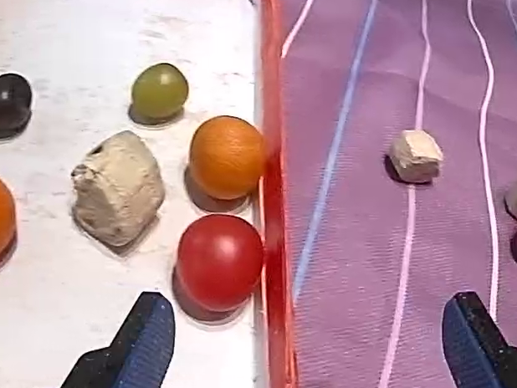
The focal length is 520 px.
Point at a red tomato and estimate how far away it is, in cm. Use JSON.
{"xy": [220, 261], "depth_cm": 16.6}
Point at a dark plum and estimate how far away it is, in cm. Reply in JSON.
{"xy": [6, 102], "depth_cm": 19.8}
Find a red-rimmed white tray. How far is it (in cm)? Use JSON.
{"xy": [276, 138], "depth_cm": 21.3}
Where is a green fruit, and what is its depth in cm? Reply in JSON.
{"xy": [161, 90], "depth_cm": 22.6}
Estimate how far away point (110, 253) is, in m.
0.184
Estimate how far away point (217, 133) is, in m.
0.199
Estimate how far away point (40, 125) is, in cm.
21.8
